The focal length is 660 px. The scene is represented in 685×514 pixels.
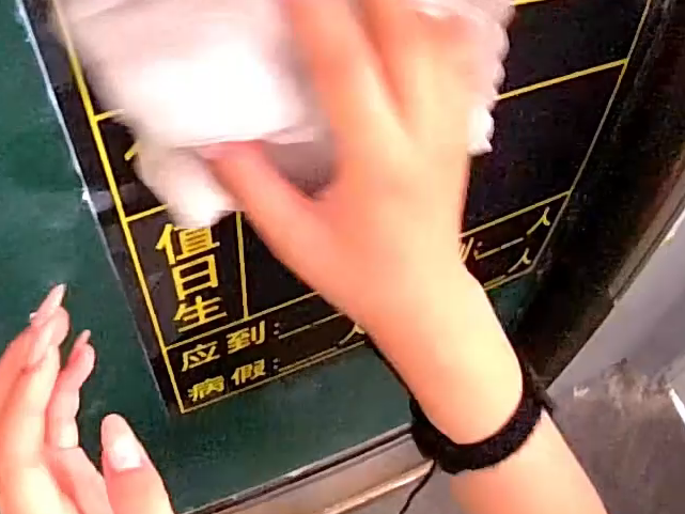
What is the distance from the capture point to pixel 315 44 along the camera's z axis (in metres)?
0.188

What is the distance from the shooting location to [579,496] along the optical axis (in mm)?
337

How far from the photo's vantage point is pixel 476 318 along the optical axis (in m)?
0.275

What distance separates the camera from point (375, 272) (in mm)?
234

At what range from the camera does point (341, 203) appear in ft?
0.724

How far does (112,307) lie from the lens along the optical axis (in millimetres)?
284

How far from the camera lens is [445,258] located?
0.810 ft

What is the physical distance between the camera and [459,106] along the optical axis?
0.233m
